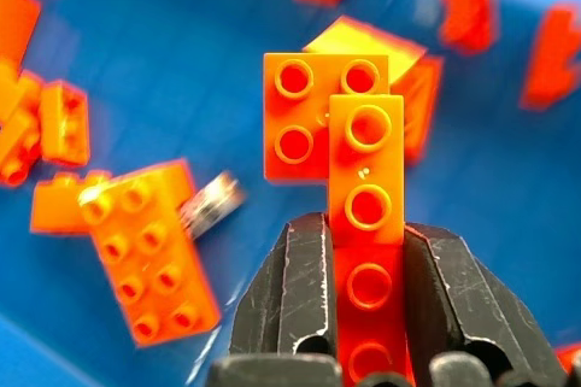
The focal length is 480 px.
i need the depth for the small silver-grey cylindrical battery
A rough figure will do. Around 17 centimeters.
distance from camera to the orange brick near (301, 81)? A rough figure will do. Around 11 centimeters.
